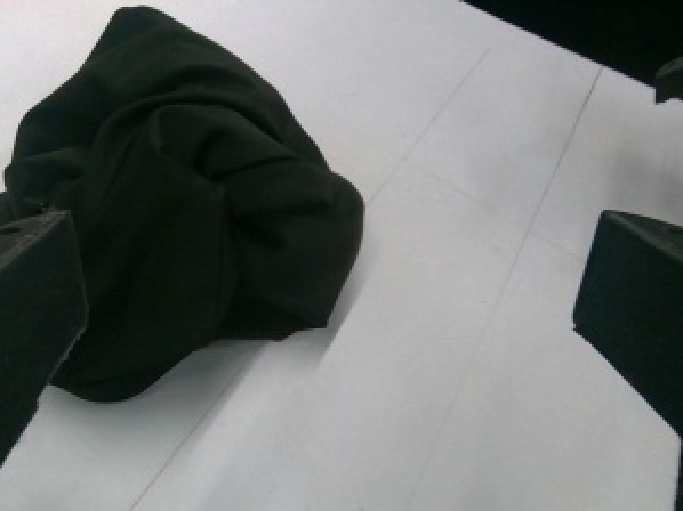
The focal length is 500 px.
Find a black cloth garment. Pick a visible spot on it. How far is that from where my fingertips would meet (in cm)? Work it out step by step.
Where the fingertips would meet: pixel (321, 252), depth ≈ 10.8 cm
Black cloth garment: pixel (165, 149), depth ≈ 18.4 cm
Ahead = object depth - fingertip depth = 18.4 - 10.8 = 7.6 cm
Right of the fingertips ≈ -5.4 cm
Down from the fingertips ≈ -4.2 cm
Distance = √(ahead² + right² + down²) = √(7.6² + (-5.4)² + (-4.2)²) = 10.2 cm
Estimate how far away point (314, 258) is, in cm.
21.0
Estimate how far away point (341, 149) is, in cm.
32.6
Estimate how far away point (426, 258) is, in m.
0.287
